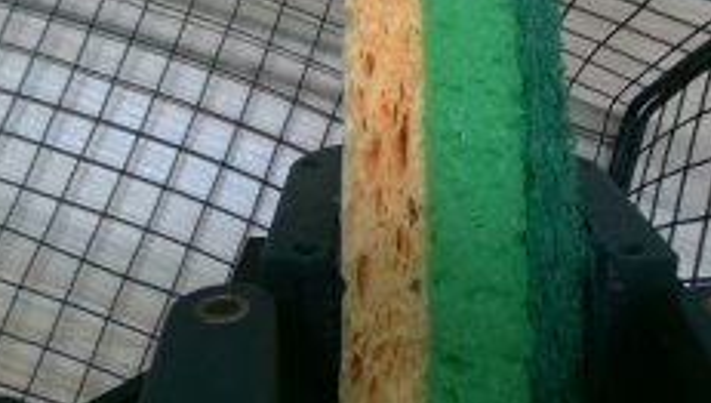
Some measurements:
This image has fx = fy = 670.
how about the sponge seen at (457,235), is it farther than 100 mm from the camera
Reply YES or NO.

NO.

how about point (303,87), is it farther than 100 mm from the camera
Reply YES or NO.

YES.

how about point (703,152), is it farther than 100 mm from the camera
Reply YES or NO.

YES.

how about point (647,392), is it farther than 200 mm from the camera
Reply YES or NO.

NO.

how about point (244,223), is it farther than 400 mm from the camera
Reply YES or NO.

NO.

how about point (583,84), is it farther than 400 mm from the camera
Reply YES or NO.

NO.

